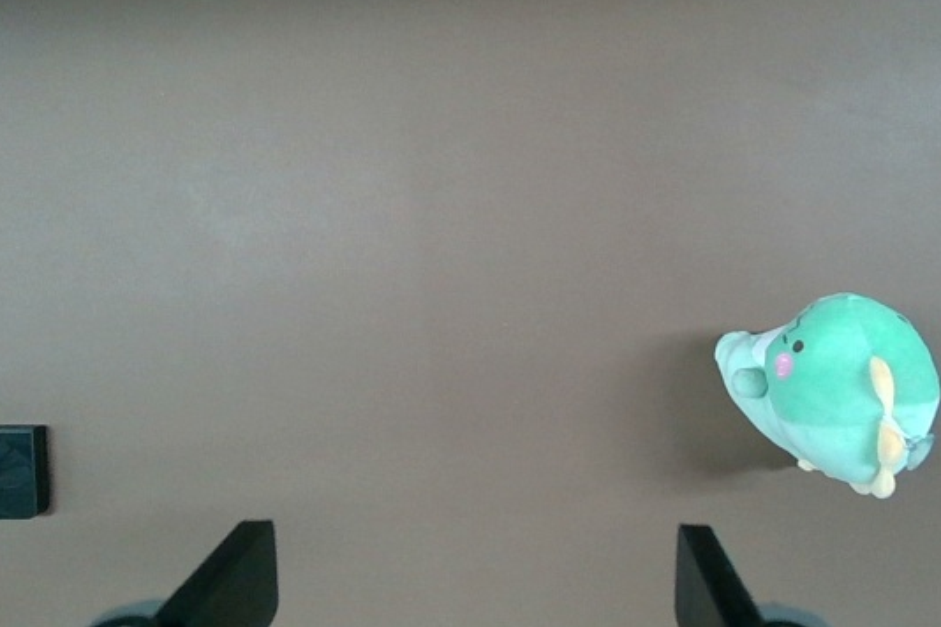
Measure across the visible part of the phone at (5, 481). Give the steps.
True size ≈ 8.7 cm
Edge pixels: (5, 425), (5, 520)
Size in the image = 520 − 425 = 95 px
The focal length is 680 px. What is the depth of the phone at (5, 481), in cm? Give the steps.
Depth = focal length × true size / size in the image = 680 × 8.7 / 95 = 62.3 cm
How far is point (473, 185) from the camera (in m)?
0.601
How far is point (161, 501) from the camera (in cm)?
62.6
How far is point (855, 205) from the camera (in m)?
0.588
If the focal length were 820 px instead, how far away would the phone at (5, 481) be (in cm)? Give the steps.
Depth = focal length × true size / size in the image = 820 × 8.7 / 95 = 75.1 cm
